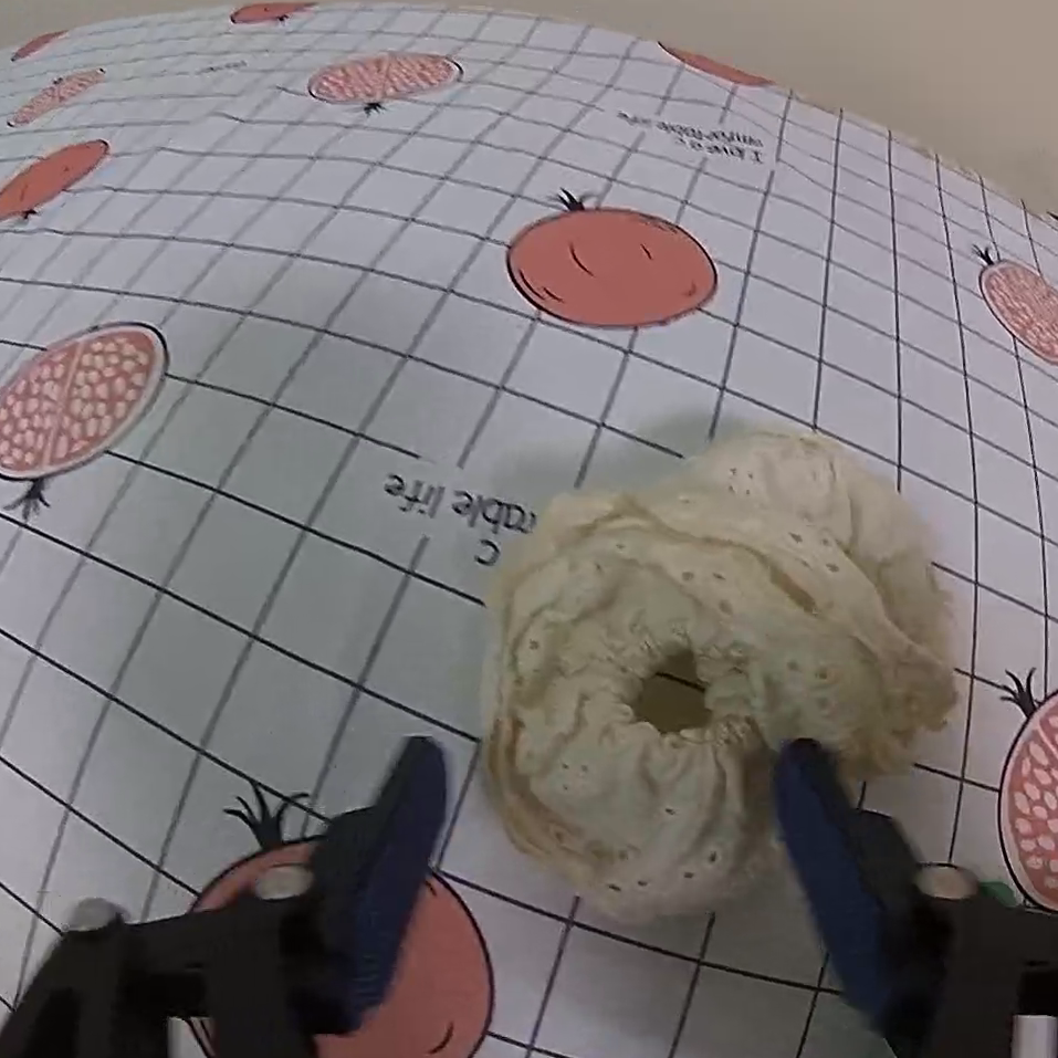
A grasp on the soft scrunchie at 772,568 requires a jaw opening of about 7 cm.
